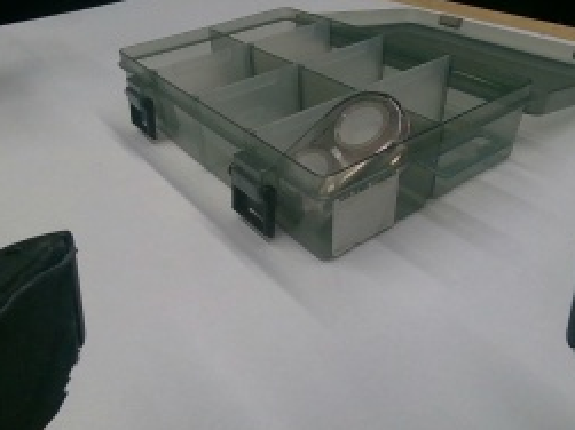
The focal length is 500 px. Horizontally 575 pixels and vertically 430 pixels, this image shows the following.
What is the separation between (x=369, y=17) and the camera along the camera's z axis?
40.9 cm

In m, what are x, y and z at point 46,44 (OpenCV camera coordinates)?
(-0.221, -0.157, 0.453)

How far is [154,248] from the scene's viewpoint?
8.44 inches

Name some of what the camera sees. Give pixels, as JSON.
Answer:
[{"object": "box", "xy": [317, 101]}]

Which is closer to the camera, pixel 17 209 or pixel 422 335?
pixel 422 335

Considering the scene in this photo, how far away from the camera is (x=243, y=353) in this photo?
16.8 cm

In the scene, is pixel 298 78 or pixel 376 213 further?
pixel 298 78

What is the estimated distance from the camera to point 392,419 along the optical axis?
0.146 metres

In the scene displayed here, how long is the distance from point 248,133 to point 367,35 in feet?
0.468

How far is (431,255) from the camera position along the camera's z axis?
20.2 cm

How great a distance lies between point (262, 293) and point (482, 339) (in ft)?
0.259

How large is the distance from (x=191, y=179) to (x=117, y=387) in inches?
4.86

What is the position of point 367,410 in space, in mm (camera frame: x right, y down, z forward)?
(24, 59, 149)

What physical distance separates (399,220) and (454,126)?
4.6 centimetres

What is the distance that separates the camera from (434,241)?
209mm

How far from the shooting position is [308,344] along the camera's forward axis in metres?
0.169

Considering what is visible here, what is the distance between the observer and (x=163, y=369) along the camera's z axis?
16.4cm
